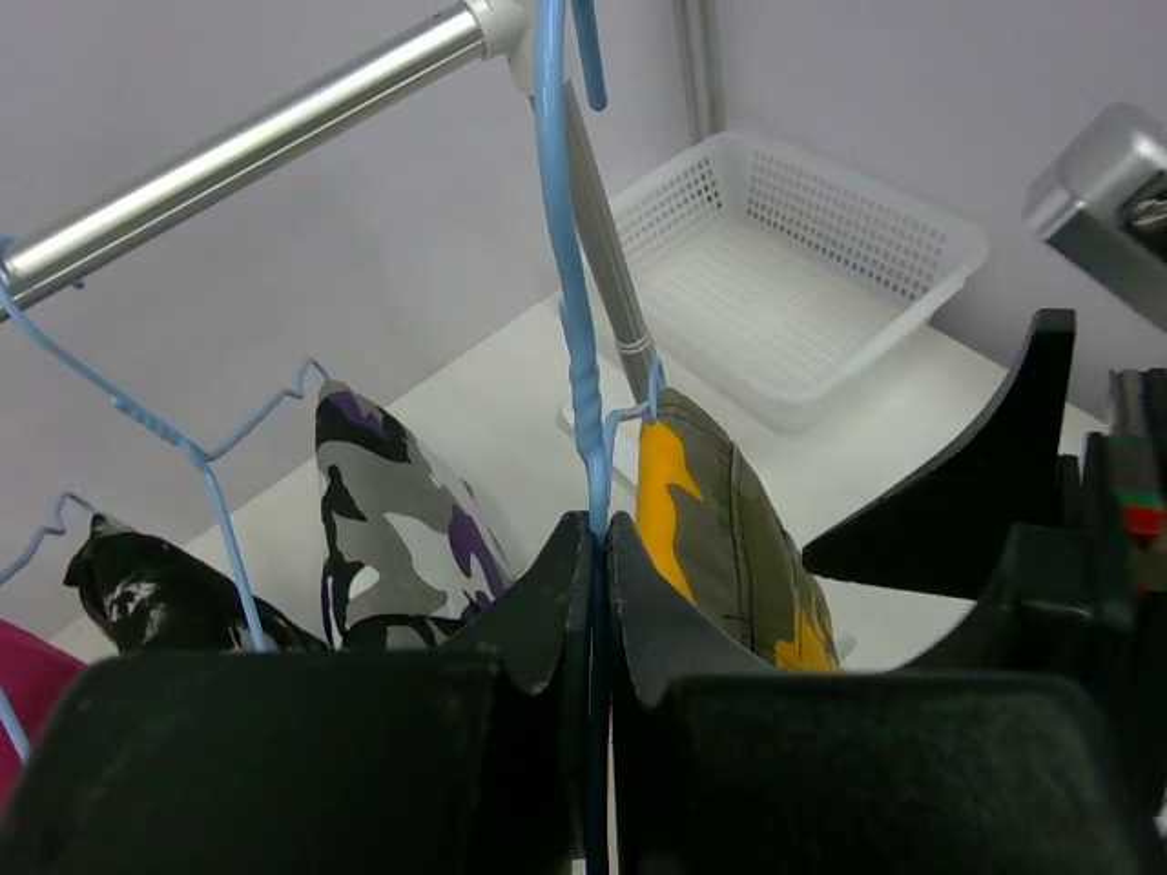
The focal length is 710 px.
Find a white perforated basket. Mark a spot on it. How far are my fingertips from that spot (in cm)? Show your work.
Where the fingertips would meet: pixel (597, 530), depth ~ 14.9 cm
White perforated basket: pixel (784, 268), depth ~ 79.8 cm
Forward = object depth - fingertip depth = 79.8 - 14.9 = 64.9 cm
Right of the fingertips ~ 21.5 cm
Down from the fingertips ~ -21.0 cm
Total distance = sqrt(forward**2 + right**2 + down**2) = sqrt(64.9**2 + 21.5**2 + (-21.0)**2) = 71.5 cm
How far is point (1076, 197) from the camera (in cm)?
12.8
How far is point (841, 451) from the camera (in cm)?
65.4
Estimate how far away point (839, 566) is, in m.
0.265
